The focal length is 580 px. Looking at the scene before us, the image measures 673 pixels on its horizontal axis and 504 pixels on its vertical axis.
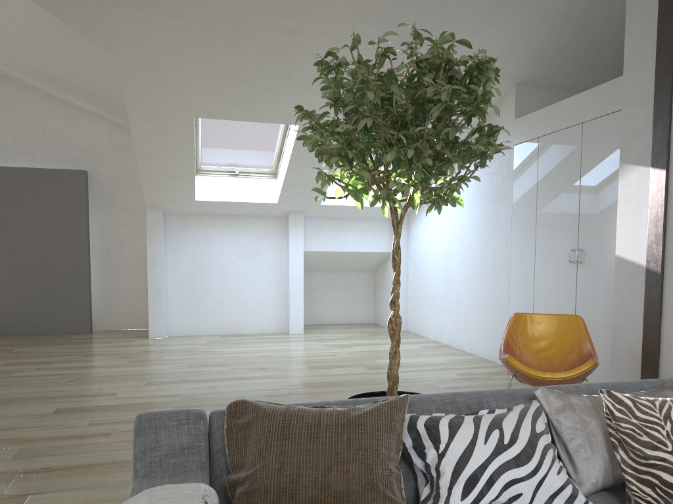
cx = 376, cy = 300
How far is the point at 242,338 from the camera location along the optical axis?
780cm

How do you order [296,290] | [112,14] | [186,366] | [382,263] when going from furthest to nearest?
[382,263] → [296,290] → [186,366] → [112,14]

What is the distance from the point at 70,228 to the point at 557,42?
21.4 ft

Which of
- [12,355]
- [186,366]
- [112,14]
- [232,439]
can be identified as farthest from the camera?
[12,355]

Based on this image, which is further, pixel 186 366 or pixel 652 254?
pixel 186 366

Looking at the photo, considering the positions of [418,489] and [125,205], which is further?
[125,205]

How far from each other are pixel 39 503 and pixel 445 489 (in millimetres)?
2077

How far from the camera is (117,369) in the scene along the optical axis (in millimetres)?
5673

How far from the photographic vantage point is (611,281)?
450cm

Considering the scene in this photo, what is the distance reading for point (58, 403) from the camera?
4.42 meters

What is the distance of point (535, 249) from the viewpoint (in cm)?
549

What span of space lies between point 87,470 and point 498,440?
7.77 feet

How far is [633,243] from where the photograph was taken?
405cm

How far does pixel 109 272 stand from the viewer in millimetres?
8400

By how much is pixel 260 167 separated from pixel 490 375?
411 cm

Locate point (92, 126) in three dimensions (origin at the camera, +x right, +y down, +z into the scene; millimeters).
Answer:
(-3994, -2437, 8188)

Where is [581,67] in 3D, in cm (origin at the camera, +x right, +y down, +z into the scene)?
(198, -226, 564)

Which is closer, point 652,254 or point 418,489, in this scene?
point 418,489

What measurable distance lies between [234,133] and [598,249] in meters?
4.34

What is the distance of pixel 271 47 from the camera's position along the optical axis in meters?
4.96

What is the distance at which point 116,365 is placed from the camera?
19.3ft

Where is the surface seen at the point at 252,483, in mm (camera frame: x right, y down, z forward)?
(-332, 489, 1549)

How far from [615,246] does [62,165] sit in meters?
7.34
